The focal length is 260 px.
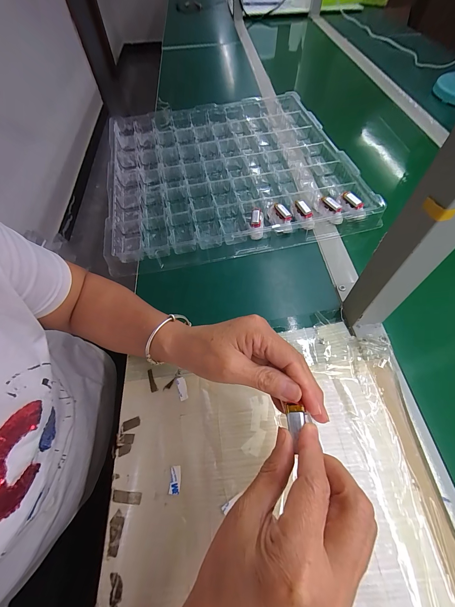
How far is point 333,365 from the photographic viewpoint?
0.323m

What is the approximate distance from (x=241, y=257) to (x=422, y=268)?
0.792 ft

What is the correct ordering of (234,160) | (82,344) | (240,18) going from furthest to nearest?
(240,18)
(234,160)
(82,344)

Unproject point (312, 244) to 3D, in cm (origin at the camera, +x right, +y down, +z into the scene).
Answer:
(14.2, -9.9, 43.3)

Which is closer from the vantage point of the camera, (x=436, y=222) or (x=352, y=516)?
(x=352, y=516)

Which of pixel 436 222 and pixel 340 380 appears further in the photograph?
pixel 340 380

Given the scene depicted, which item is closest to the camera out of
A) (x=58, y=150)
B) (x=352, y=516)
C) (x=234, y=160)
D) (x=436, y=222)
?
(x=352, y=516)

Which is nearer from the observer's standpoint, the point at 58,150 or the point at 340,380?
the point at 340,380

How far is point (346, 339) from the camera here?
13.43 inches

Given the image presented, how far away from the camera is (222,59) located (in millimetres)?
966

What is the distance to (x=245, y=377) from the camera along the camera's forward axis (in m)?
0.209

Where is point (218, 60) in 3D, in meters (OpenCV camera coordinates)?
(-0.036, -0.918, 0.983)

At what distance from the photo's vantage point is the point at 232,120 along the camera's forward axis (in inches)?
25.23

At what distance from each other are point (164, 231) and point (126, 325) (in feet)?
0.758

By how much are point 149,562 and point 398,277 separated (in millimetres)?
359

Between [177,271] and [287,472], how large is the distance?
312 mm

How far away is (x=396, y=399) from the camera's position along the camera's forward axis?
0.297 m

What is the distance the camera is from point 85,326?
325mm

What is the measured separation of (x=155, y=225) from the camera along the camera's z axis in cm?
46.1

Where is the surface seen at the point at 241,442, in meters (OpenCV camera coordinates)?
(0.015, 0.151, 0.283)

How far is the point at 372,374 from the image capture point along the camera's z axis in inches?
12.31

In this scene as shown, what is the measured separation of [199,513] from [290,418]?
14.5cm

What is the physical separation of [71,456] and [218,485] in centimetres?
20.8
